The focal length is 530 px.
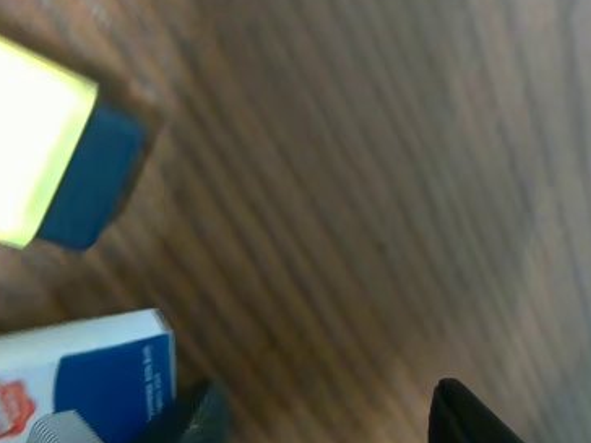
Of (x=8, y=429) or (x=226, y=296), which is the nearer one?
(x=8, y=429)

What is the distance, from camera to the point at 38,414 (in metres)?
0.079

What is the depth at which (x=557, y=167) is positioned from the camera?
14.5cm

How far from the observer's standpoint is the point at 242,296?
10.5cm

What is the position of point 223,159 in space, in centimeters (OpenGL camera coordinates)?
(-1.3, 1.1, -9.9)

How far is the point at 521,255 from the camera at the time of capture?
0.470 ft

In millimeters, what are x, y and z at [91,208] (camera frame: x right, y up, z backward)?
(-29, 2, -77)

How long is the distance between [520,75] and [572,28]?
2.5 cm

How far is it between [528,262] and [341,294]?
0.205ft

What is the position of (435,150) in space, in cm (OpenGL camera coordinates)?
(3.3, 1.7, -12.3)

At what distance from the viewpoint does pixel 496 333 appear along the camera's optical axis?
14.3cm

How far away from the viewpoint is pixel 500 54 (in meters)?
0.128

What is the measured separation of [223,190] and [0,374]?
1.80 inches

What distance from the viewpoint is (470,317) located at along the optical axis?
0.137m

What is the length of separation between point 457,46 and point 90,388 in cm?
10.4

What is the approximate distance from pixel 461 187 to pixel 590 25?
0.065 meters

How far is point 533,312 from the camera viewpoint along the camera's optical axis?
14.9 centimetres

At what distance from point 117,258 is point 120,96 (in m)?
0.027

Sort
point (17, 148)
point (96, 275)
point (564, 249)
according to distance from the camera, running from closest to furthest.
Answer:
1. point (17, 148)
2. point (96, 275)
3. point (564, 249)

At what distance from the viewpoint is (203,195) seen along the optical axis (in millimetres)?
98

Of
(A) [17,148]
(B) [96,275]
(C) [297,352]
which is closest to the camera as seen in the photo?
(A) [17,148]

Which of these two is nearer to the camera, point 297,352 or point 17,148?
point 17,148
